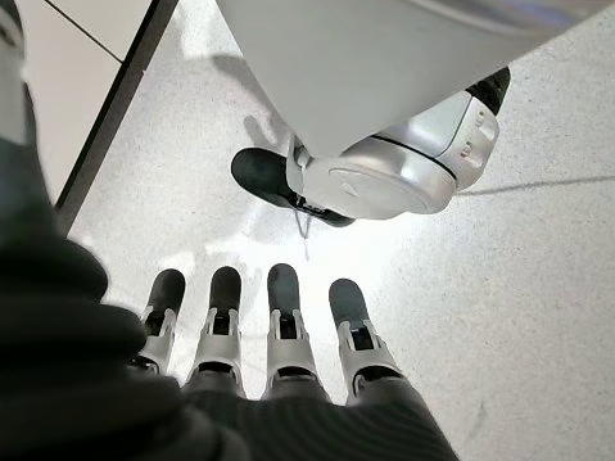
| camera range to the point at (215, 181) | 54 cm |
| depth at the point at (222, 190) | 55 cm |
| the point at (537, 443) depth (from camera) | 70 cm |
